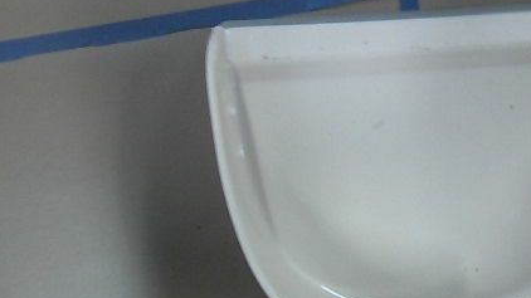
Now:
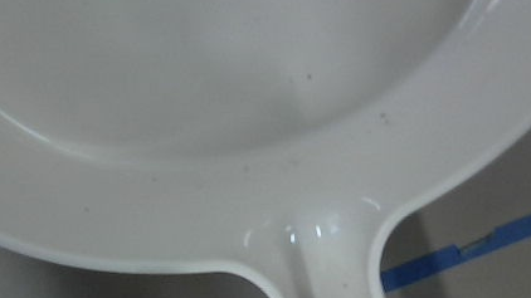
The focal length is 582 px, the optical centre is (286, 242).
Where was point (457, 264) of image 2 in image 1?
out of view
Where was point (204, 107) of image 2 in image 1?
[407, 275]
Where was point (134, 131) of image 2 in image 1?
[360, 281]
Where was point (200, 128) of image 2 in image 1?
[401, 288]
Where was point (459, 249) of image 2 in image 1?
out of view
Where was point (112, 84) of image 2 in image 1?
[356, 250]
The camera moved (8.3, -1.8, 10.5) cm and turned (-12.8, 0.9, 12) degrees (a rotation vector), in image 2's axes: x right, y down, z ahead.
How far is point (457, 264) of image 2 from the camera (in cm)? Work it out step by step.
Same point in image 1: out of view, so can't triangulate
Estimated depth ≈ 23.4 cm
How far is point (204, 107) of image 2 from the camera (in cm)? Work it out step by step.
Same point in image 1: (407, 275)
Lens distortion: small
With the camera's turn undone = (407, 275) rotated by (12.8, -0.9, -12) degrees = (390, 120)
Parallax in x = 390 − 204 = 186 px
Pixels from centre = 390 − 286 = 104 px
Depth = (focal length × move right − pixels from centre × move ahead) ÷ parallax = (582 × 8.3 − 104 × 10.5) ÷ 186 = (4830.6 − 1092) ÷ 186 = 3738.6 ÷ 186 = 20.1 cm
